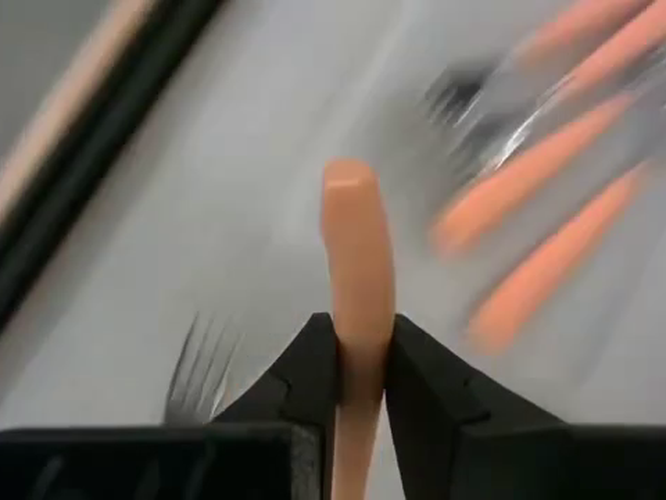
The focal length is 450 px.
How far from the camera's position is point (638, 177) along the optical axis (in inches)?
8.60

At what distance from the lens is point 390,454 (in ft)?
0.682

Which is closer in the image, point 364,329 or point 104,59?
point 364,329

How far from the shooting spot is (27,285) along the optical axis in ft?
0.623

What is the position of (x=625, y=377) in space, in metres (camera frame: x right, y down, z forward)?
(0.141, 0.061, 0.219)

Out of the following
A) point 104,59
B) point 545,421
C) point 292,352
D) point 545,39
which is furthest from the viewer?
point 545,39

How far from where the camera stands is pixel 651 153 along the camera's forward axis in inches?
8.62

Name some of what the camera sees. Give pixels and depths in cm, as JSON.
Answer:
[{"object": "orange-handled fork", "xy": [355, 264], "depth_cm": 9.3}]

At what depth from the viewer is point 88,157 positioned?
18.5 cm

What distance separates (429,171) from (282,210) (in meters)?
0.069

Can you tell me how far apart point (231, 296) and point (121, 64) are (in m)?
0.108

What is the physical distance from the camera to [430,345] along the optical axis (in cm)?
8.6

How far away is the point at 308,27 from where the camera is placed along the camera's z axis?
202 mm

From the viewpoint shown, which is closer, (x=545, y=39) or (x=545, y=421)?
(x=545, y=421)

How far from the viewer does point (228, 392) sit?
19.9 cm

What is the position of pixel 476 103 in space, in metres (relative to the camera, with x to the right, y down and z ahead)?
(0.065, -0.067, 0.207)

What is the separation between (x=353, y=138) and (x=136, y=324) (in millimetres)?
127
